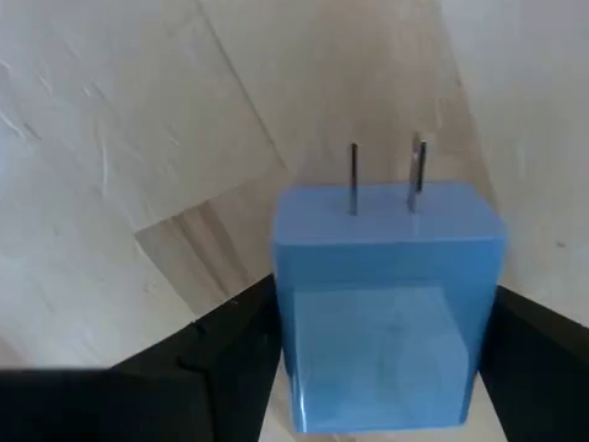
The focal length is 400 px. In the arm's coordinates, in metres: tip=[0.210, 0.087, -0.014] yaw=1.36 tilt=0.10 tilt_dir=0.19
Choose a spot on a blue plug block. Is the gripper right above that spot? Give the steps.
Blue plug block: pixel (389, 270)
Where the gripper would land: (375, 292)
Gap right in the image: about -0.001 m
Gap up in the image: about 0.021 m
Image right, in the arm's axes = (cos(yaw), sin(yaw)) = (cos(1.36), sin(1.36)) = (0.209, 0.978)
Image up, in the arm's axes = (-sin(yaw), cos(yaw)) = (-0.978, 0.209)
Move = gap right * image right + gap up * image up = -0.001 * (0.209, 0.978) + 0.021 * (-0.978, 0.209) = (-0.021, 0.003) m
Goal = tip + move = (0.210, 0.087) + (-0.021, 0.003) = (0.189, 0.090) m
Length of the move = sqrt((-0.021)^2 + 0.003^2) = 0.021 m
Lined up (within 0.02 m)? 0.021 >= 0.02, so no
